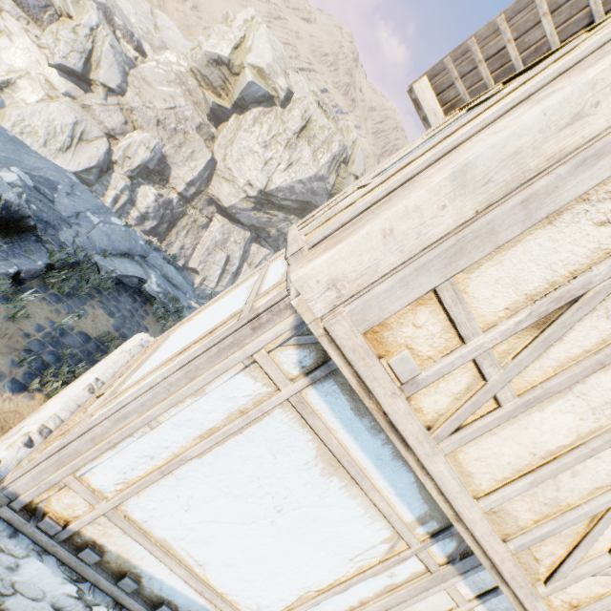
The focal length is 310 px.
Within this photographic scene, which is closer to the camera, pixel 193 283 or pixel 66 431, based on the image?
pixel 66 431

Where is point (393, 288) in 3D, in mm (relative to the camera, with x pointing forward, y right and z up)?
(1395, 403, 76)

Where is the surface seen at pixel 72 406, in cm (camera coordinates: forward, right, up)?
(339, -259, -112)

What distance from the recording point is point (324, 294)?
4.81ft

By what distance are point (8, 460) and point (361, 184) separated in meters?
4.31

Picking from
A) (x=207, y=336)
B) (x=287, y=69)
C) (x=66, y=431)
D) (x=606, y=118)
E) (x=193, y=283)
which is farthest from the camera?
(x=287, y=69)

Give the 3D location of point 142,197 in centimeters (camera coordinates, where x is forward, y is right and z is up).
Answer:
(2527, -1346, 896)

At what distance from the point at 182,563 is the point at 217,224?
31.0 metres

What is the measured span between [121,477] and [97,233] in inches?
254

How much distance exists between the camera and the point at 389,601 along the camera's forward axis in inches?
115

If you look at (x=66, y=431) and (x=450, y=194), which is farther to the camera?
(x=66, y=431)

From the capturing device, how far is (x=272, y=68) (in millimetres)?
29250

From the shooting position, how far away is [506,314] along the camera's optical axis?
150 cm

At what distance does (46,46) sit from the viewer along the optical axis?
20.7 meters

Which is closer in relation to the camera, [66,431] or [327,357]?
[327,357]

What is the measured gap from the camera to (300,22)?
72250 mm

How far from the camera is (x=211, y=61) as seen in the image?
28.6 metres

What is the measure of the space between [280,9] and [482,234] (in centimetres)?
9370

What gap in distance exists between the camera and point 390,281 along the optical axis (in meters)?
1.38

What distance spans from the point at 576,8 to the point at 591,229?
183 inches

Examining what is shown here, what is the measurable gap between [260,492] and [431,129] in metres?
4.86

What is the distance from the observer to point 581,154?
128 centimetres

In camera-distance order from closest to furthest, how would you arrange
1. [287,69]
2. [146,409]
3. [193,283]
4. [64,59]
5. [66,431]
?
[146,409] < [66,431] < [193,283] < [64,59] < [287,69]
